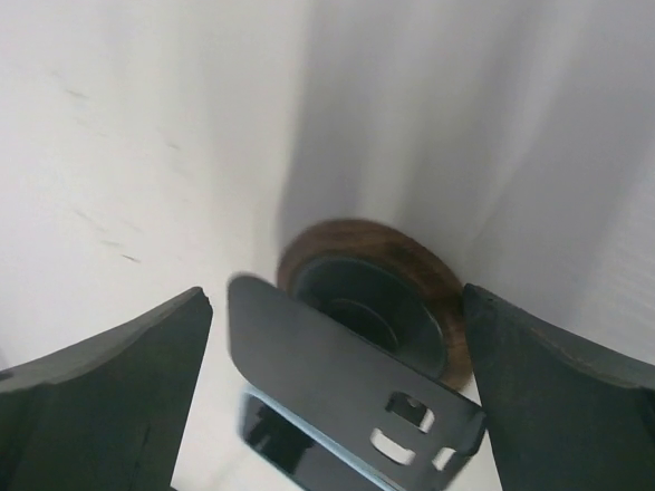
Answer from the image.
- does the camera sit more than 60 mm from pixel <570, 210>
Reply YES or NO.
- YES
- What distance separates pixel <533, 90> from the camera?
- roughly 110 mm
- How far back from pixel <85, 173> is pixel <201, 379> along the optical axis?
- roughly 53 mm
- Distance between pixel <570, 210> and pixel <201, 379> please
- roughly 264 mm
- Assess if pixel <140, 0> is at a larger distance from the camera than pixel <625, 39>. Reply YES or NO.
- YES
